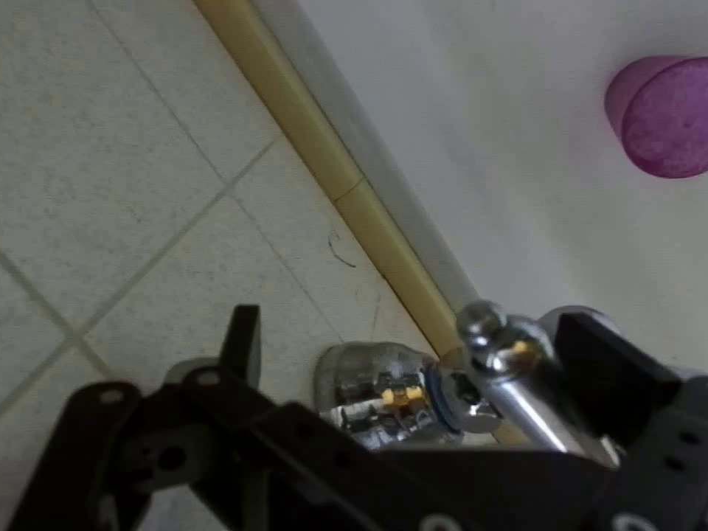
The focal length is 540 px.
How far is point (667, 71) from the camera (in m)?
0.334
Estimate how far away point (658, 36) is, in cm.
39.5
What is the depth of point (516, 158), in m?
0.456
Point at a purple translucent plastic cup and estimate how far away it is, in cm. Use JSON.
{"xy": [682, 100], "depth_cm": 33.9}
